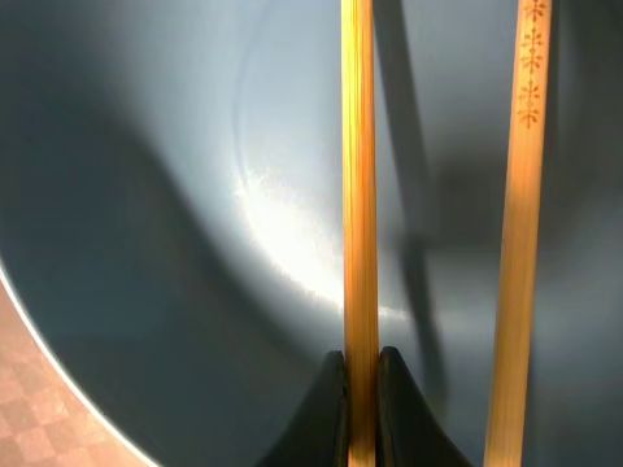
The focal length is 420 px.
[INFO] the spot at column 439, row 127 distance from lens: 0.12 metres
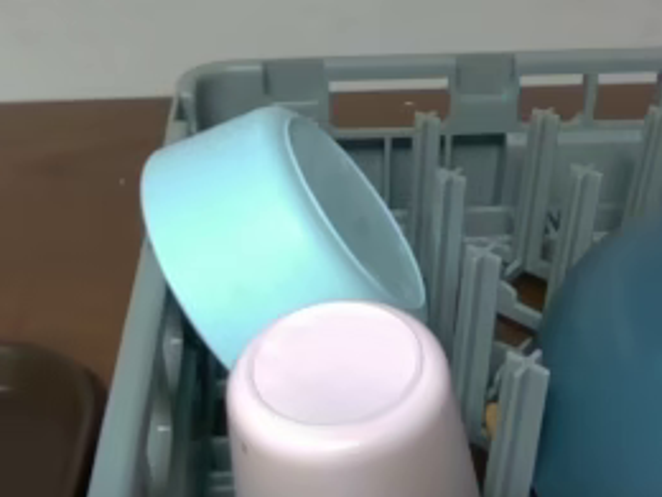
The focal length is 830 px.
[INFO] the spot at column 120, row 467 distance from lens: 0.19 metres
